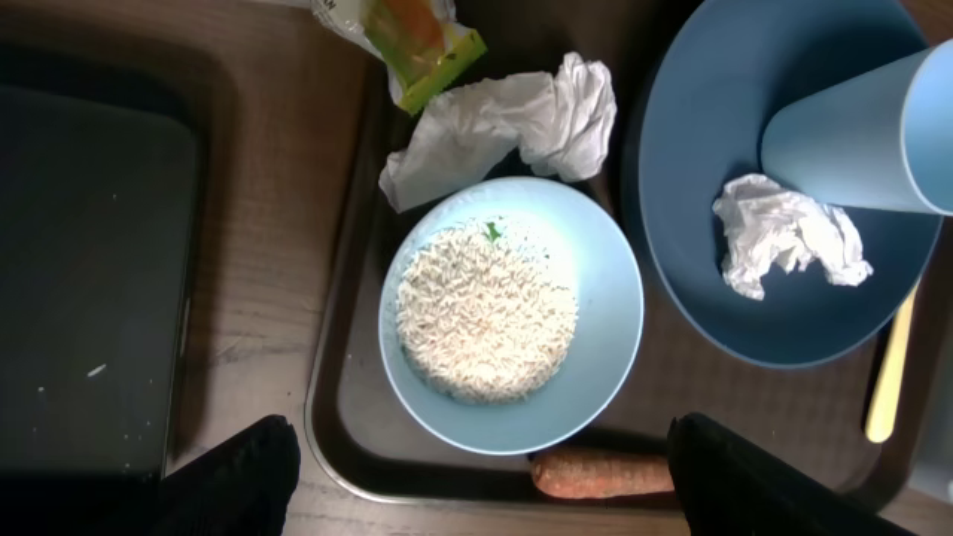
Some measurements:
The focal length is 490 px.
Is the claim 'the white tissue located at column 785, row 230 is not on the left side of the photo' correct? yes
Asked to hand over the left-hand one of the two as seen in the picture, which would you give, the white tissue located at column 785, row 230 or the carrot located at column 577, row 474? the carrot
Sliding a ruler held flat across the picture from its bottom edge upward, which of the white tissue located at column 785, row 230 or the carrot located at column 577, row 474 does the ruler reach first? the carrot
